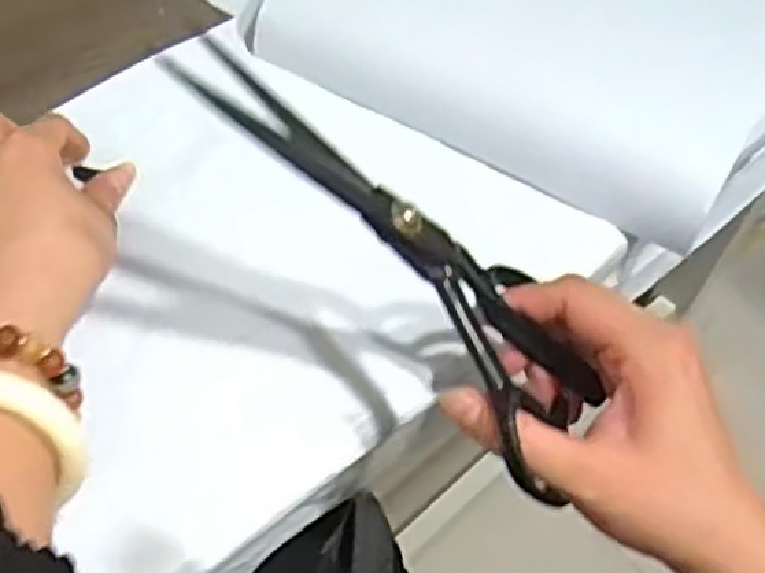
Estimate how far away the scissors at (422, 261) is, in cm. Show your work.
Edges: (176, 62), (554, 507)
True span across the view: about 23.0 cm
Apparent span = sqrt((554 - 176)^2 + (507 - 62)^2) = 584 px
Focal length: about 950 px
Distance from the camera = focal length * true span / apparent span = 950 * 23.0 / 584 = 37.4 cm
